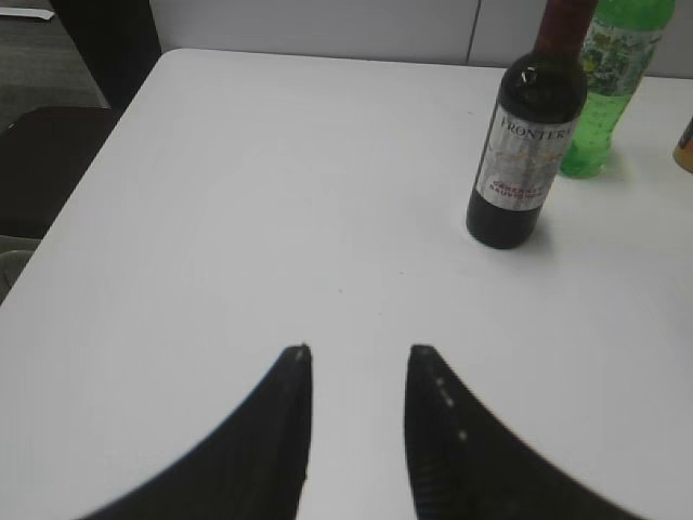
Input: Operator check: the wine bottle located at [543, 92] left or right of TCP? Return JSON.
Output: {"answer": "right"}
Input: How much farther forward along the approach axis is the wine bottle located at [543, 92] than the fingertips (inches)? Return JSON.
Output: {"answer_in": 10.3}
